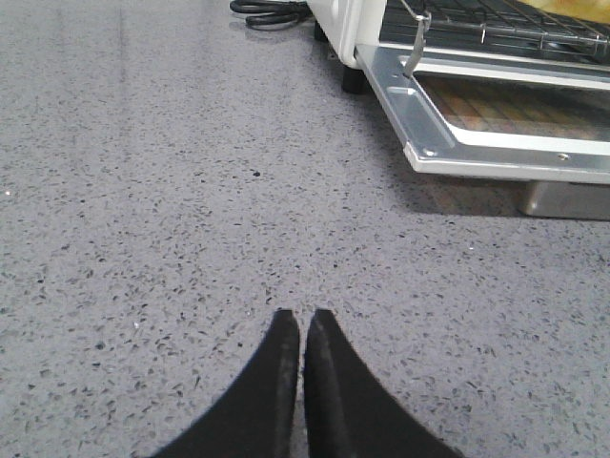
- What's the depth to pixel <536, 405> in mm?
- 160 mm
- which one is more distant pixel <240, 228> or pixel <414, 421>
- pixel <240, 228>
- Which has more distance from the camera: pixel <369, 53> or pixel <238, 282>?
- pixel <369, 53>
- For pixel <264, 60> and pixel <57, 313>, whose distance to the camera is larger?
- pixel <264, 60>
